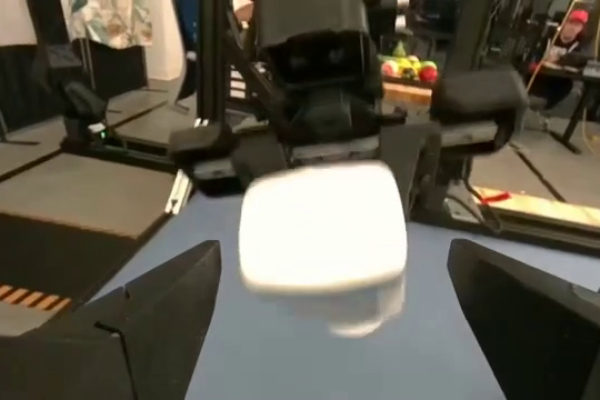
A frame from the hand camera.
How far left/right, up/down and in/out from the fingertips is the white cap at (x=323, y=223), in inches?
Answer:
0.2 in to the left, 0.3 in up, 0.4 in forward
